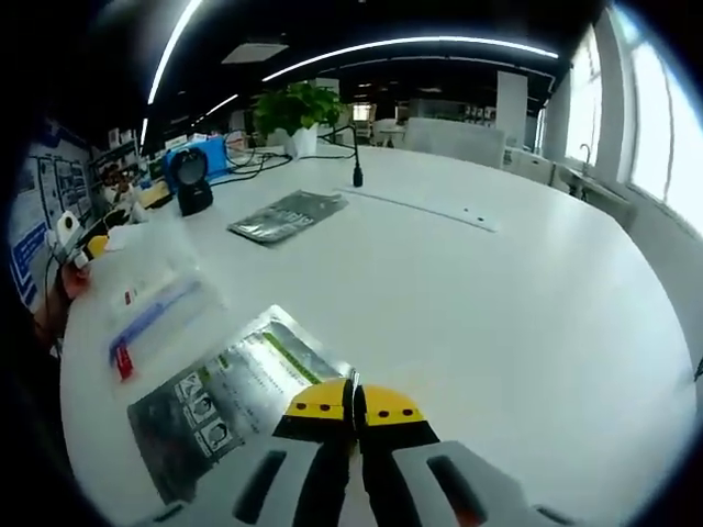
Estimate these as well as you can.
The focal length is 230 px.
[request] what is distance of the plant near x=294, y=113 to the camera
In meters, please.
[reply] 0.647 m
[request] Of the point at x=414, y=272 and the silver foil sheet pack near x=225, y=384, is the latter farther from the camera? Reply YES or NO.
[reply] NO
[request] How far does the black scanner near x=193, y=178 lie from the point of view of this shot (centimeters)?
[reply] 34.2 cm
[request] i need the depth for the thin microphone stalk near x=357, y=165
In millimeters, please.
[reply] 391 mm
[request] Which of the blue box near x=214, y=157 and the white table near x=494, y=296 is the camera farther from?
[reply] The blue box
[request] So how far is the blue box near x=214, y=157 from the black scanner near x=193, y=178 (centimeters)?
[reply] 36.5 cm
